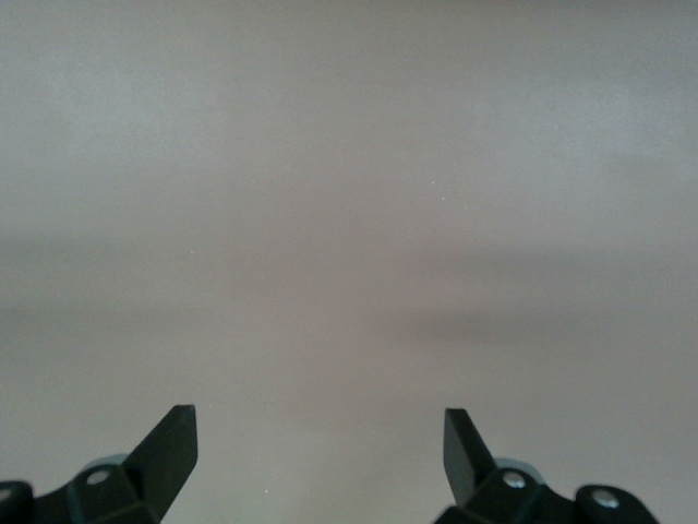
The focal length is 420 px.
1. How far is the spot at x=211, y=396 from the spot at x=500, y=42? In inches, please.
22.4 in
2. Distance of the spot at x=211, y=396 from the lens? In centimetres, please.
56.5 cm
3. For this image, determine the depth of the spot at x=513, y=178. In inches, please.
20.3 in
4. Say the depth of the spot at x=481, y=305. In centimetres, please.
54.9 cm
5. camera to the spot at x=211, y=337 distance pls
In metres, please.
0.546 m
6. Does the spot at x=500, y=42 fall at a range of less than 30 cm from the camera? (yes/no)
no
